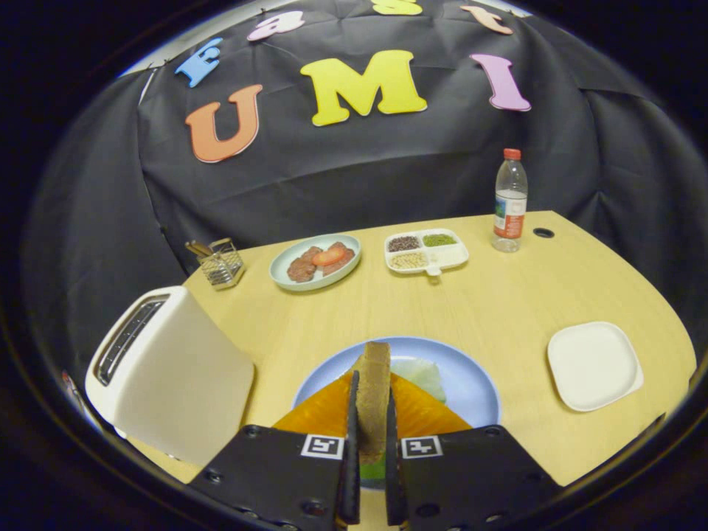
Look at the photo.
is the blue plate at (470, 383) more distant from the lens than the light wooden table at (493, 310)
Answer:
no
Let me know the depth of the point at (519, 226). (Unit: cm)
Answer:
36.9 centimetres
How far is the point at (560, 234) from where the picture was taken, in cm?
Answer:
41.8 centimetres
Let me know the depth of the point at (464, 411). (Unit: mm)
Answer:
162 millimetres
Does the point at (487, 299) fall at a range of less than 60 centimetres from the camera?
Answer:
yes
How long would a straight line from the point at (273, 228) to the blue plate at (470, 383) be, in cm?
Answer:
74.6 centimetres
